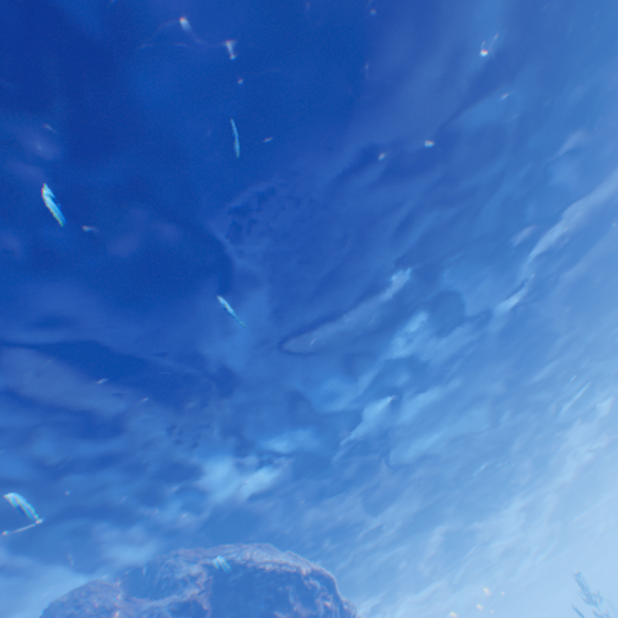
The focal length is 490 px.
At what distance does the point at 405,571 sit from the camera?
70.0 ft

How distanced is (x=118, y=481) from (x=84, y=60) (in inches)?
298

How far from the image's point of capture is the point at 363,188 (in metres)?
8.89

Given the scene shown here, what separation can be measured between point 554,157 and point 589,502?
3033cm

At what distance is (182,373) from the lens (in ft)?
30.8

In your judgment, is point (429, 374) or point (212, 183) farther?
point (429, 374)

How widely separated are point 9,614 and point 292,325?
9.01 meters

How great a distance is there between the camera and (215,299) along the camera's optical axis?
8.82 m

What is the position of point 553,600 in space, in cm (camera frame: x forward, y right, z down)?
(5138, 2887, 3454)

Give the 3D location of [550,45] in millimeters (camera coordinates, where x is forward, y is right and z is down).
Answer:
(8924, 4382, -4706)

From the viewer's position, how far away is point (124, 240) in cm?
762

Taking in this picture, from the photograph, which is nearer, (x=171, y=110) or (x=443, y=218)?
(x=171, y=110)

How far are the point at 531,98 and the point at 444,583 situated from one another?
84.7 feet

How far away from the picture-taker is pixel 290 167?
319 inches

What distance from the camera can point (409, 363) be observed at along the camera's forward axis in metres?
12.4

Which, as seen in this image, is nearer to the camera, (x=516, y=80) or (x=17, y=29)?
(x=17, y=29)

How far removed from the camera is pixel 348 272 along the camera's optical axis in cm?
979

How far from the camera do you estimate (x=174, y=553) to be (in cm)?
1208

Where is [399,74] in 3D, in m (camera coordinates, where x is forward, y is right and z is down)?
(8.02, 1.47, -3.64)

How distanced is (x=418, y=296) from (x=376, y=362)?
1926mm

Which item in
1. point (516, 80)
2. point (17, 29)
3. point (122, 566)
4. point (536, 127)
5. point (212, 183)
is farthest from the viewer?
point (122, 566)

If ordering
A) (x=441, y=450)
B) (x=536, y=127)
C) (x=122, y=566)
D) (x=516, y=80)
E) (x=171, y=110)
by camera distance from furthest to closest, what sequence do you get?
(x=441, y=450), (x=122, y=566), (x=536, y=127), (x=516, y=80), (x=171, y=110)

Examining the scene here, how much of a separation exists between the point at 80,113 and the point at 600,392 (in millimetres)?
21334
